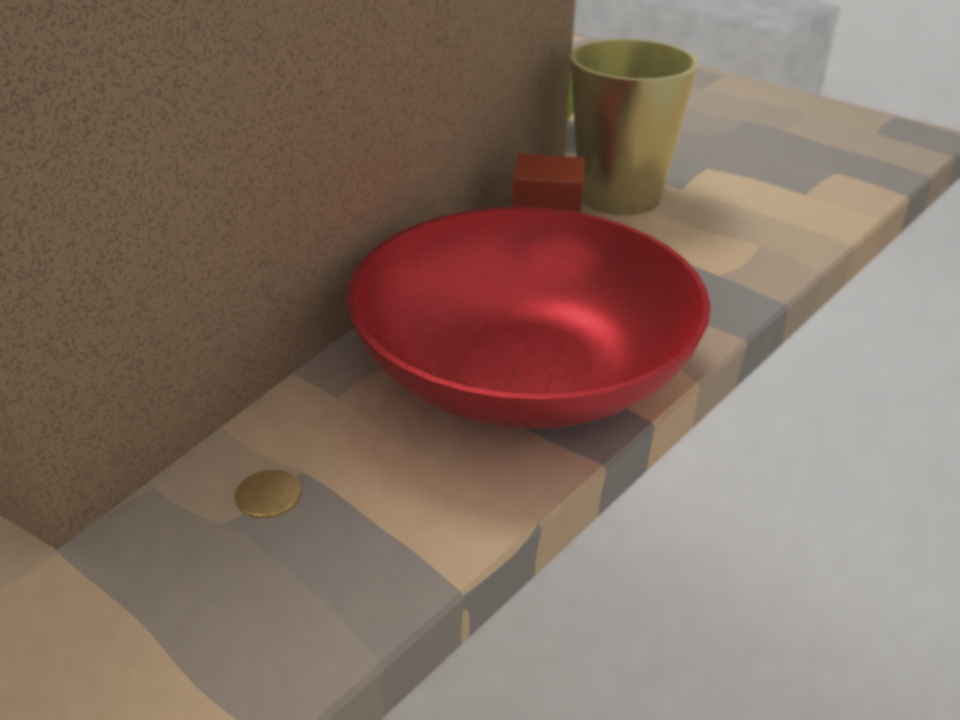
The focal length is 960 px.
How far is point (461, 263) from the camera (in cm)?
48.6
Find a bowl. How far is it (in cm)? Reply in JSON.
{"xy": [528, 314], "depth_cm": 48.0}
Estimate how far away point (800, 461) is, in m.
1.657
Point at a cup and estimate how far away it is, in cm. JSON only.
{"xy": [628, 119], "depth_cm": 53.5}
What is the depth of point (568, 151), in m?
0.655
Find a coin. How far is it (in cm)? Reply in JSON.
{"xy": [268, 494], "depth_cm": 37.6}
